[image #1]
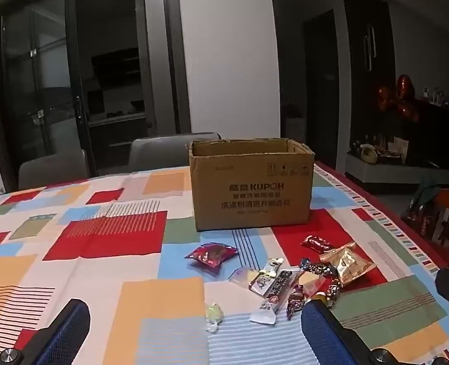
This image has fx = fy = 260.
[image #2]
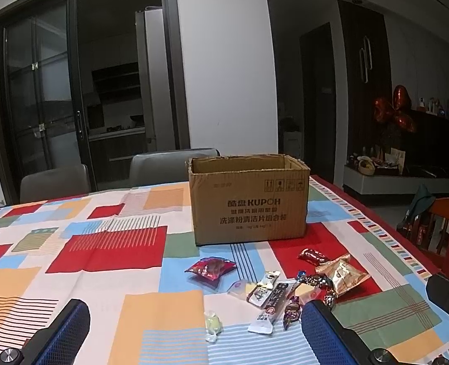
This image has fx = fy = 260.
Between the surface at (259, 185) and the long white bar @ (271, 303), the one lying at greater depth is the surface at (259, 185).
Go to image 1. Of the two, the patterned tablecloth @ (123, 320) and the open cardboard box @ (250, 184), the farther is the open cardboard box.
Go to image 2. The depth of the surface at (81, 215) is 70 cm.
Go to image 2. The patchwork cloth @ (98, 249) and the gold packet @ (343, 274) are 49 cm apart.
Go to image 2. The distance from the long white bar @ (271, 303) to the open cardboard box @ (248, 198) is 21 cm.
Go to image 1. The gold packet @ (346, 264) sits 35 cm from the camera.
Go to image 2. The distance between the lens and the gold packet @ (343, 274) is 35 cm.
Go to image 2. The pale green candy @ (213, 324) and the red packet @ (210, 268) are 11 cm apart.
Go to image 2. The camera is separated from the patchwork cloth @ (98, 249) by 51 cm.
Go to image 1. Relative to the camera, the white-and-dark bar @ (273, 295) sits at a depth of 31 cm.
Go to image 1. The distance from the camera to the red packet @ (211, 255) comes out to 39 cm.
